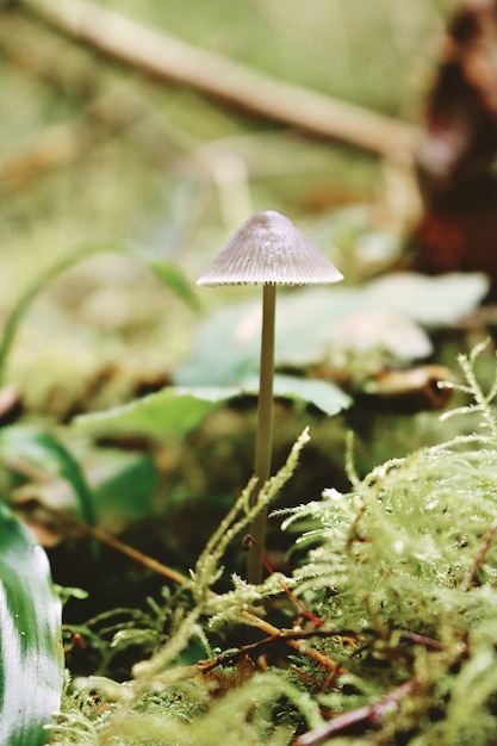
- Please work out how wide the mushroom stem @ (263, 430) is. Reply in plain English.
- To grasp the mushroom stem @ (263, 430), the gripper must open about 0.002 m.
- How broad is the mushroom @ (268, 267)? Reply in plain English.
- For the mushroom @ (268, 267), the width is 0.025 m.
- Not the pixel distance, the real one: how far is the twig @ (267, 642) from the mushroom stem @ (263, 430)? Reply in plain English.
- The direct distance between the twig @ (267, 642) and the mushroom stem @ (263, 430) works out to 0.044 m.
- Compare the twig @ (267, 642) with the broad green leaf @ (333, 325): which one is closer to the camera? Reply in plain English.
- Between the twig @ (267, 642) and the broad green leaf @ (333, 325), the lens is nearest to the twig.
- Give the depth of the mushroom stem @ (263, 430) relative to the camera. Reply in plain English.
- The estimated depth of the mushroom stem @ (263, 430) from the camera is 0.183 m.
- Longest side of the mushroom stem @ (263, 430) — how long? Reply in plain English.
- The longest side of the mushroom stem @ (263, 430) is approximately 0.058 m.
